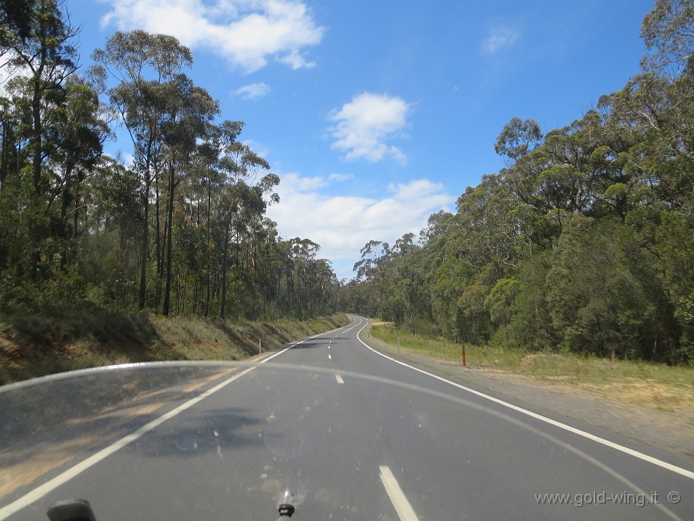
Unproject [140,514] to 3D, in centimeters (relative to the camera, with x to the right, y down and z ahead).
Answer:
(-167, 205, 383)

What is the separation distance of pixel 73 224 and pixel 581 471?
4166 centimetres

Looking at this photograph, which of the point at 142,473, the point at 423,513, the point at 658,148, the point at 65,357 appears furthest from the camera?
the point at 658,148

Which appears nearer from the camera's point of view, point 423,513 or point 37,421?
point 423,513

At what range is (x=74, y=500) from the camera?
271 cm

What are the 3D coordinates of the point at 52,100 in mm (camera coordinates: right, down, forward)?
(-13681, -7415, 21984)

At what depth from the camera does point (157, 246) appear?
30953 mm

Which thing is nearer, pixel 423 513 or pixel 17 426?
pixel 423 513

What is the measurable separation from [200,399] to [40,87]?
1983 cm

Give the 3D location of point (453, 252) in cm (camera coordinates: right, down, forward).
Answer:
(1106, -88, 4903)

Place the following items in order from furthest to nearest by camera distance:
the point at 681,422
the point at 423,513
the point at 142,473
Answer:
the point at 681,422 → the point at 142,473 → the point at 423,513

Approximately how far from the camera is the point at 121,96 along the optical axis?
26.9 metres

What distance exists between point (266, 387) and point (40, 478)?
14.3 feet

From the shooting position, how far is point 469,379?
1516 centimetres

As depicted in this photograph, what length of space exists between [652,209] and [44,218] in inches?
1063

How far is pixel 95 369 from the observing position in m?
5.55

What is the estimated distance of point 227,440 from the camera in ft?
19.3

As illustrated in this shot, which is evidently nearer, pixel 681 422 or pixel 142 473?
pixel 142 473

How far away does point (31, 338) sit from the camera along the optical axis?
46.5 feet

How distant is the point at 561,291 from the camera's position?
1035 inches

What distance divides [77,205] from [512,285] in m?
32.4

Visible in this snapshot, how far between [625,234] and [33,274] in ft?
86.1

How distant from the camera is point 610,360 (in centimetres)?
2081
